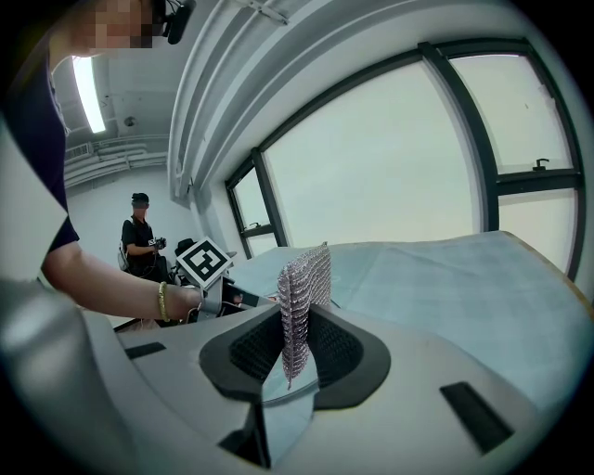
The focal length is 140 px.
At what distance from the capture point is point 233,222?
6.971ft

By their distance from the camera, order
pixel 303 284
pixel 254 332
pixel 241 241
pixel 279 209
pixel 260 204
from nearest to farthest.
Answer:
pixel 254 332, pixel 303 284, pixel 279 209, pixel 260 204, pixel 241 241

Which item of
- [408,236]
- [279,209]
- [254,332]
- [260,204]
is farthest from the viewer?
[260,204]

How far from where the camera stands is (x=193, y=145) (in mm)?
1169

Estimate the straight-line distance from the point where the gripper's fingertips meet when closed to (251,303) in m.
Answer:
0.15

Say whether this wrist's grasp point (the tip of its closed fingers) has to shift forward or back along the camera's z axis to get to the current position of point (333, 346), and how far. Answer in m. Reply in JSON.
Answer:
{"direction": "back", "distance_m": 0.034}

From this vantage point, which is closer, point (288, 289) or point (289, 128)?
point (288, 289)

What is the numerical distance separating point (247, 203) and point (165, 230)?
188.7cm

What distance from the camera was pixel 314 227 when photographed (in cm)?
127.2

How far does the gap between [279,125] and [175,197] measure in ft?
8.59

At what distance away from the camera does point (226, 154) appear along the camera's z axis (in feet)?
4.26

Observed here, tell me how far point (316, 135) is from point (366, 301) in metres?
1.16

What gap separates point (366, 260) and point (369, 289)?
0.611ft

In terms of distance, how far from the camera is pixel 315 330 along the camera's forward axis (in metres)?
0.09

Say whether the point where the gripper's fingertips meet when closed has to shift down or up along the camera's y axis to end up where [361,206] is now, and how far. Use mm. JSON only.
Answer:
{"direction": "up", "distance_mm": 258}

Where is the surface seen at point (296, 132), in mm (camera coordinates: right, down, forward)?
(14, -910, 1070)

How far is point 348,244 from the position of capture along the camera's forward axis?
721mm

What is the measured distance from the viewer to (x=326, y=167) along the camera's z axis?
1011 millimetres

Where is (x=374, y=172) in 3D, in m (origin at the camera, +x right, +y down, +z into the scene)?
(0.516, -0.412, 0.794)

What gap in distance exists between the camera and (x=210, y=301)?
0.18 m

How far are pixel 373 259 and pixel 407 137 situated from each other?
767 mm

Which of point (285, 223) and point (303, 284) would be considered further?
point (285, 223)

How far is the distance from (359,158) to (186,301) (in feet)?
3.57

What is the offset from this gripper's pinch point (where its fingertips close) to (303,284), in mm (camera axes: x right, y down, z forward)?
(13, -18, -9)

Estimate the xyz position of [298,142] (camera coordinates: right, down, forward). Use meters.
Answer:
(0.031, -0.816, 1.097)

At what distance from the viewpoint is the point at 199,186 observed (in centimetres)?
229.1

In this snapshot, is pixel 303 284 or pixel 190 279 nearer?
pixel 303 284
